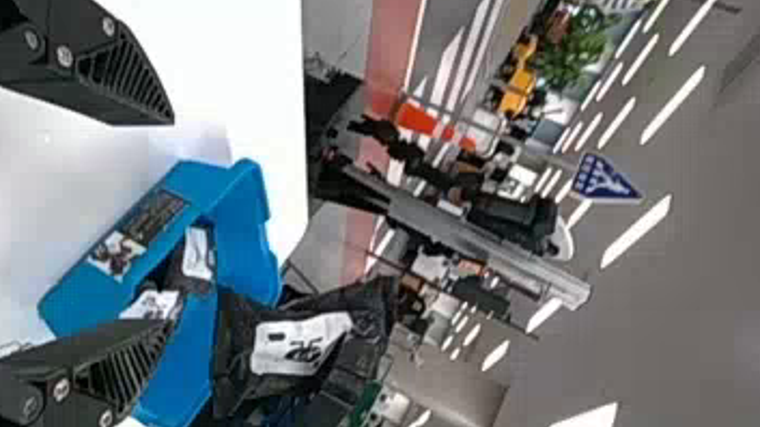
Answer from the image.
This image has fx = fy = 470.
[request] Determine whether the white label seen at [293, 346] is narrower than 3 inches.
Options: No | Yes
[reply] Yes
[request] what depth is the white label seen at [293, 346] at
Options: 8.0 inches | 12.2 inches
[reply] 12.2 inches
